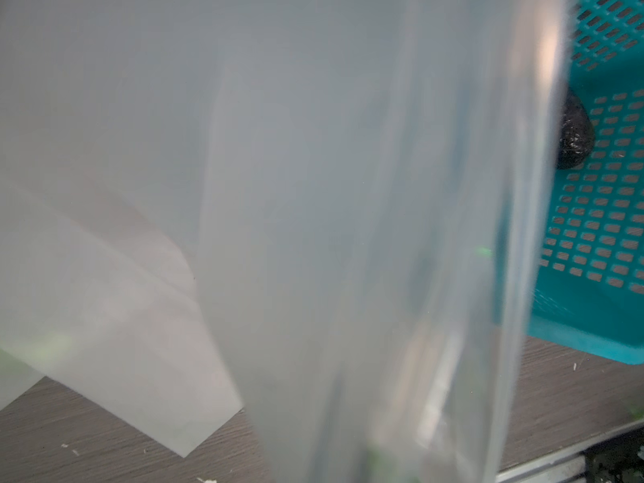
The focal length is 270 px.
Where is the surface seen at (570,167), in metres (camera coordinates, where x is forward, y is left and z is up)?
(0.256, -0.238, 0.067)

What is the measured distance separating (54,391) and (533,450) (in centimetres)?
50.4

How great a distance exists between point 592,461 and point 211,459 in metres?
0.449

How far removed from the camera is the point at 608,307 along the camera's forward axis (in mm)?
219

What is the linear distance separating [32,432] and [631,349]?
0.474 metres

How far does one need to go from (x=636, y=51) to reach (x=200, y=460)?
520 mm

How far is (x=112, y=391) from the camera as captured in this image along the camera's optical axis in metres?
0.240

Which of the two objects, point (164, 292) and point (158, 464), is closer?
point (164, 292)

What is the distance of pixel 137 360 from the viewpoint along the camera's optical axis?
0.238 metres

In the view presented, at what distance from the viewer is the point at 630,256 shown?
0.220 metres

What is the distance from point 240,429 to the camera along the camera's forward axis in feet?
0.868

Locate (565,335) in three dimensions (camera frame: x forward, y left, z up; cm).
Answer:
(18.3, -16.4, -5.9)

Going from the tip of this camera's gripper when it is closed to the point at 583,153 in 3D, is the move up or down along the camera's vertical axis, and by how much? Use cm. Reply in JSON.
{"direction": "up", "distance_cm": 12.2}

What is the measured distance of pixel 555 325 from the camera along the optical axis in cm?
18.1

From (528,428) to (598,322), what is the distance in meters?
0.195

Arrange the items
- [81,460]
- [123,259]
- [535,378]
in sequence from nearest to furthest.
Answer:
1. [123,259]
2. [81,460]
3. [535,378]

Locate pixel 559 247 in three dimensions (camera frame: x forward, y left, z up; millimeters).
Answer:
(265, -233, -5)

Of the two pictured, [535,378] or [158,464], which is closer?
[158,464]

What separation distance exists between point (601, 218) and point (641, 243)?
3.3 centimetres

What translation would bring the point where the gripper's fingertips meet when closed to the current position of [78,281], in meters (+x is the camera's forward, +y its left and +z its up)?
(0.123, 0.197, 0.017)

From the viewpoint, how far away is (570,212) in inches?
10.32

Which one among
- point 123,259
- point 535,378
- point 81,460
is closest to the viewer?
point 123,259

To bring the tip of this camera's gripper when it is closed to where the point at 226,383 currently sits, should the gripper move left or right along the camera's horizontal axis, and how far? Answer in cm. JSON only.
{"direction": "left", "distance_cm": 8.9}

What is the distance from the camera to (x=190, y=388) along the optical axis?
9.83 inches

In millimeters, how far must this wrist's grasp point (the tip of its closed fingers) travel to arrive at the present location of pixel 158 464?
264

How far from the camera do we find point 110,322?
0.752 ft
